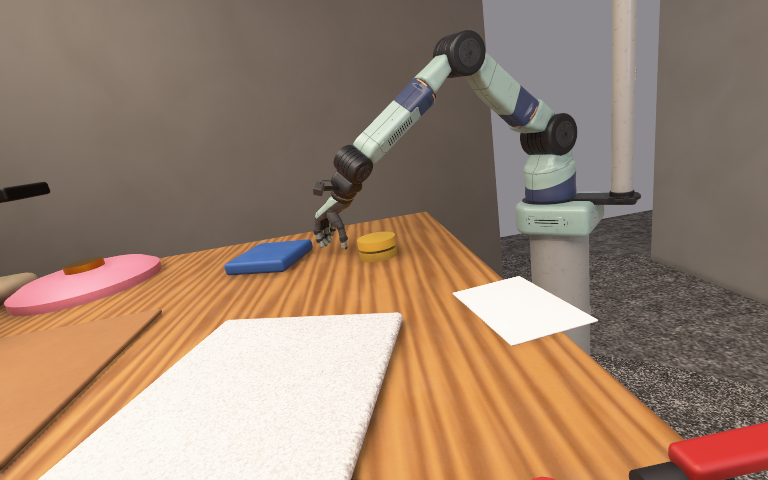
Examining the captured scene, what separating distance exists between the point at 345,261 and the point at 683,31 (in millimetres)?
2251

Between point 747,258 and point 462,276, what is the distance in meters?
1.954

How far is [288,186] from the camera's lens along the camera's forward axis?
1949 mm

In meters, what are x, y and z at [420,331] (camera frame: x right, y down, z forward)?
(0.057, 0.144, 0.607)

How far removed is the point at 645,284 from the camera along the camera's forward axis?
7.254 ft

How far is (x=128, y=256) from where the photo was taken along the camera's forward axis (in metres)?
1.248

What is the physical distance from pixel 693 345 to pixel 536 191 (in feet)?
3.789

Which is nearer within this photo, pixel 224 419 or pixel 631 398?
pixel 631 398

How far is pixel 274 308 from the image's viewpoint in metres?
0.783

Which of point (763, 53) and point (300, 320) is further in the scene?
point (763, 53)

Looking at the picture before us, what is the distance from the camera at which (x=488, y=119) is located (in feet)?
6.454

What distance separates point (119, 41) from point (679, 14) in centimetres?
274.7

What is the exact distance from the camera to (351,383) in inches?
18.81

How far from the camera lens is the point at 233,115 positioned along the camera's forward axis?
183.7 centimetres

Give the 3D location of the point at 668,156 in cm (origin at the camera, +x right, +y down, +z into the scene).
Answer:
(165.2, -48.5, 224.4)

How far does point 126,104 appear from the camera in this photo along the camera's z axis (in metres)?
1.778

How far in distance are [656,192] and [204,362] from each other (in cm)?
269.4

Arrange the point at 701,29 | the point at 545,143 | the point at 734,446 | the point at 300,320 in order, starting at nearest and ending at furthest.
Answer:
the point at 734,446 → the point at 300,320 → the point at 545,143 → the point at 701,29

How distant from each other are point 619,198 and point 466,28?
123.0 cm

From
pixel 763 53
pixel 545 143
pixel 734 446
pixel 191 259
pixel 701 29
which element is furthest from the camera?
pixel 701 29

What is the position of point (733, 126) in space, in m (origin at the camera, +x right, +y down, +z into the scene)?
(1.667, -0.541, 1.842)

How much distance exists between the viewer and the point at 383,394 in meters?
0.476
